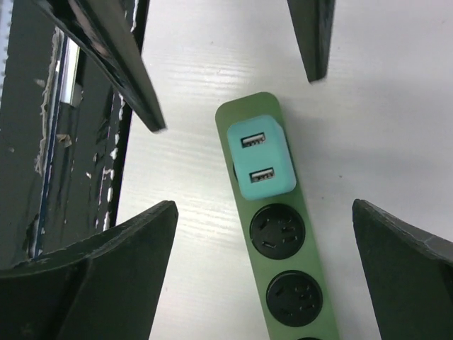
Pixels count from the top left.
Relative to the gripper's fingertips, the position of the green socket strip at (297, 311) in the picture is lower.
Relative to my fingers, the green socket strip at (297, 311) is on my right.
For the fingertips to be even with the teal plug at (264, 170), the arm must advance 0.015 meters.
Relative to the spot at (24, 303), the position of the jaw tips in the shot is higher.
